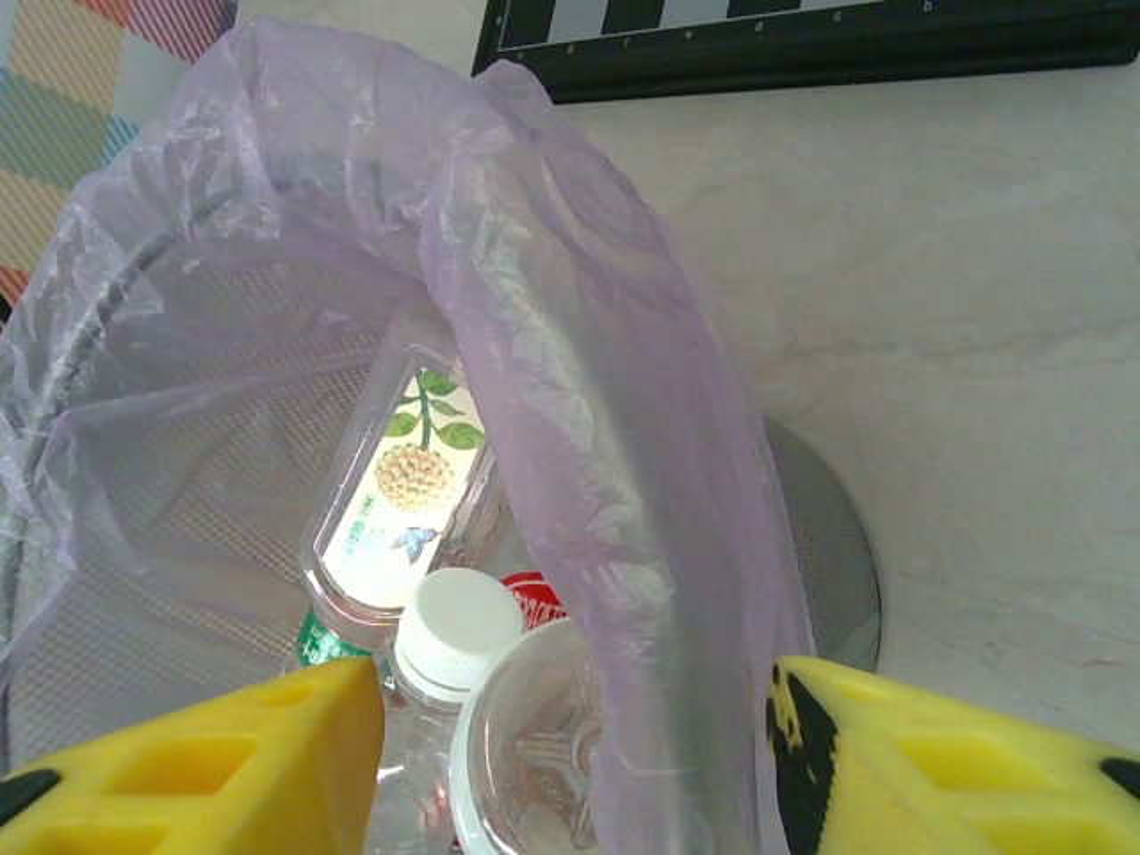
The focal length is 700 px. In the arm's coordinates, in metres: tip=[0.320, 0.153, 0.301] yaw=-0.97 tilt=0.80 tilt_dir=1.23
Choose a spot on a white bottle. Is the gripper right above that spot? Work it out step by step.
White bottle: pixel (460, 622)
Going straight down, the gripper lands at: (884, 582)
Offset right in the picture: about -0.071 m
Offset up in the picture: about 0.000 m
Picture right, in the arm's axes = (cos(yaw), sin(yaw)) = (cos(-0.97), sin(-0.97)) = (0.565, -0.825)
Picture up, in the arm's axes = (-sin(yaw), cos(yaw)) = (0.825, 0.565)
Move = offset right * picture right + offset up * picture up = -0.071 * (0.565, -0.825) + 0.000 * (0.825, 0.565) = (-0.040, 0.059) m
Goal = tip + move = (0.320, 0.153) + (-0.040, 0.059) = (0.280, 0.212) m
Distance to move = sqrt((-0.040)^2 + 0.059^2) = 0.071 m
Lined up (within 0.02 m)? 0.071 >= 0.02, so no
